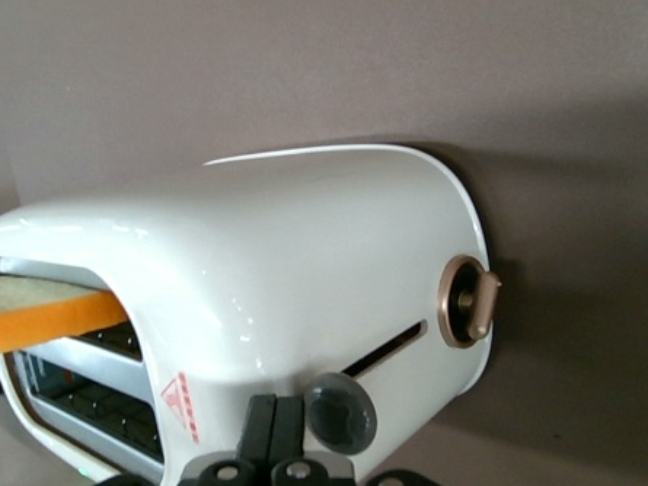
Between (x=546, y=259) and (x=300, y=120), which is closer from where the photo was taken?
(x=546, y=259)

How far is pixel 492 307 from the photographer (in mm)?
239

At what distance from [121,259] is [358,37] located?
0.177 m

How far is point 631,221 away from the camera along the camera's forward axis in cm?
22.9

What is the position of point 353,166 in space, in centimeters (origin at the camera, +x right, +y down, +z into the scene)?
(1.3, -3.3, 24.4)

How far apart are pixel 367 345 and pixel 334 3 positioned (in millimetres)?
191

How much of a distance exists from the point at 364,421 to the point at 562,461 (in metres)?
0.169

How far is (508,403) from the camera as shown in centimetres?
28.8

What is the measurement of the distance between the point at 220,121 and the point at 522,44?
208 millimetres

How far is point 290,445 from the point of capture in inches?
4.91

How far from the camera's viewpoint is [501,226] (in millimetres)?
267

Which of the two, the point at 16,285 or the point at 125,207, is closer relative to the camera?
the point at 125,207

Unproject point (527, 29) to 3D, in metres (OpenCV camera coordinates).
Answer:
(0.087, -0.091, 0.236)

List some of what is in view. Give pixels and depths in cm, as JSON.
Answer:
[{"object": "toaster", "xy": [283, 269], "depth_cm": 17.9}, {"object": "grey button", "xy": [341, 411], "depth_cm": 16.2}]

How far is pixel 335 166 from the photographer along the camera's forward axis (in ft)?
0.798

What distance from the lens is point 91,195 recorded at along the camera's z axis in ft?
0.758

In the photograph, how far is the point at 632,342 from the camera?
241 millimetres

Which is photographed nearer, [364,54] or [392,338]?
[392,338]
